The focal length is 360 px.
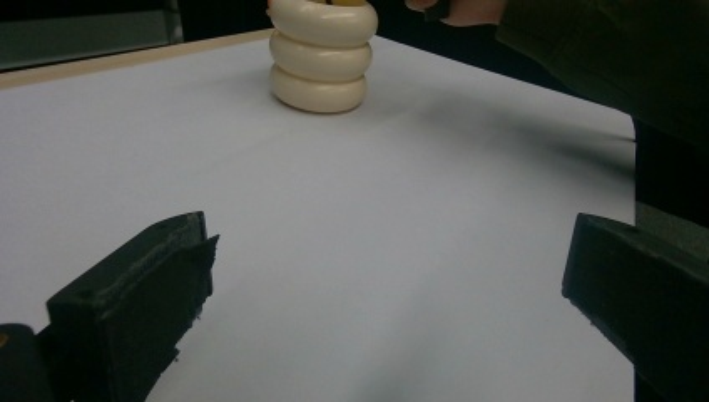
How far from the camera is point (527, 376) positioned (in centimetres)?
18.0

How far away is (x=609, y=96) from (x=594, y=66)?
0.032 metres

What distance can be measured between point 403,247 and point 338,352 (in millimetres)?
86

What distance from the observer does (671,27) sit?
10.68 inches

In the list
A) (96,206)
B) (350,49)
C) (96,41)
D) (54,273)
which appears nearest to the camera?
(54,273)

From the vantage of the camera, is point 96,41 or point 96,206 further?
point 96,41

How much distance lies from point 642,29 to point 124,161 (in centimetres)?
40.7

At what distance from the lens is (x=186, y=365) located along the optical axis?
15.9 centimetres

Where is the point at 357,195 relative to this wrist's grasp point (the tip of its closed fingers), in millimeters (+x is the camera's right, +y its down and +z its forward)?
(-8, -12, 160)

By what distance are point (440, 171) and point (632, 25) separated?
186 mm

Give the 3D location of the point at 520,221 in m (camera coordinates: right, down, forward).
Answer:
(0.127, 0.016, 0.278)

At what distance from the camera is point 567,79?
12.99 inches

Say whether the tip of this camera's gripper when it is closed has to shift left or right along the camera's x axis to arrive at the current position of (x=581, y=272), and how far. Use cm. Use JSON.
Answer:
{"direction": "right", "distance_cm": 4.3}

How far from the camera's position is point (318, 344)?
6.96 inches

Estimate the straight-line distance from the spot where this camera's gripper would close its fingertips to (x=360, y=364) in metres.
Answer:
0.091

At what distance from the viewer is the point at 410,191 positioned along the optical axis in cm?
28.7

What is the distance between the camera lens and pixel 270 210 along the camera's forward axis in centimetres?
24.7

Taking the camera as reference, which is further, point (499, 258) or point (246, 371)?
point (499, 258)

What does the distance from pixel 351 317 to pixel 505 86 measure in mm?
458

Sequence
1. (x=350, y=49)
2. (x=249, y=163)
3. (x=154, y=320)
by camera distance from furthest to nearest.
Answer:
1. (x=350, y=49)
2. (x=249, y=163)
3. (x=154, y=320)

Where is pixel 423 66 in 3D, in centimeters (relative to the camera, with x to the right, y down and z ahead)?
(10.3, -20.1, 53.8)

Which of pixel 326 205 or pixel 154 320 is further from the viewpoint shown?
pixel 326 205

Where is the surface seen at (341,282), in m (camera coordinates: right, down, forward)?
(-0.007, 0.046, 0.208)

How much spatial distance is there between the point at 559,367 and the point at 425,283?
0.079 metres

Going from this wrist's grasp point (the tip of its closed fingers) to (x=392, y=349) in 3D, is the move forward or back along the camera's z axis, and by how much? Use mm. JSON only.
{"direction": "forward", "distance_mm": 67}

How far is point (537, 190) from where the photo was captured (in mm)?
317

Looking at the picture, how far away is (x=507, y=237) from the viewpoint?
0.261 meters
